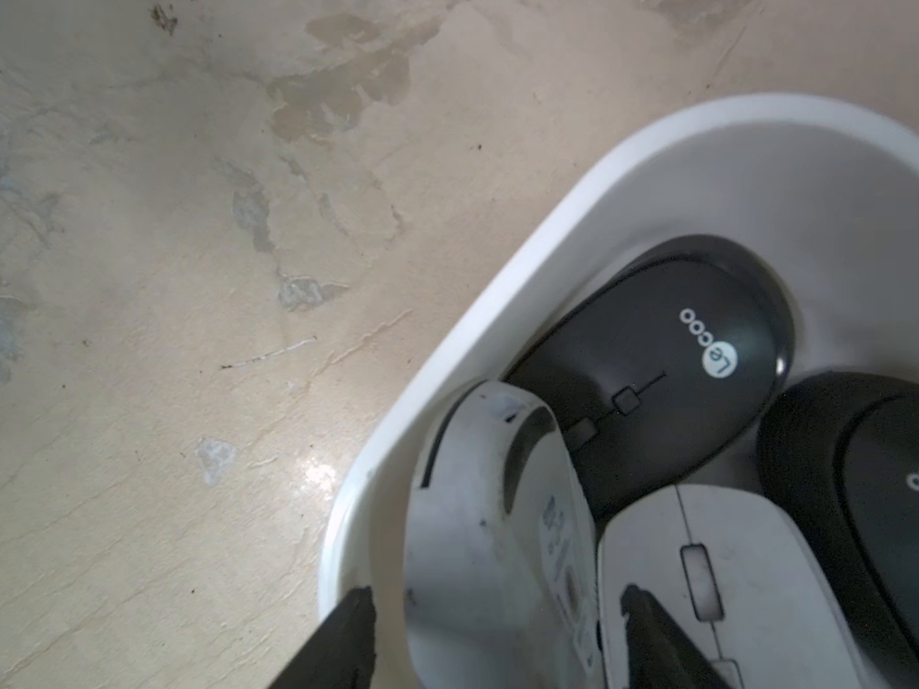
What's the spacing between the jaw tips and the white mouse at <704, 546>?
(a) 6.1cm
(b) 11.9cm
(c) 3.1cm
(a)

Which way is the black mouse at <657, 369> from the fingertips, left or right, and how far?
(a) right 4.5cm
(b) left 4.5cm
(a)

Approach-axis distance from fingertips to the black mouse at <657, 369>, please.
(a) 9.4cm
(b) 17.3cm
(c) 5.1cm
(c)

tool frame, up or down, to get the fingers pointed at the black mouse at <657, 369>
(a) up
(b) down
(a)

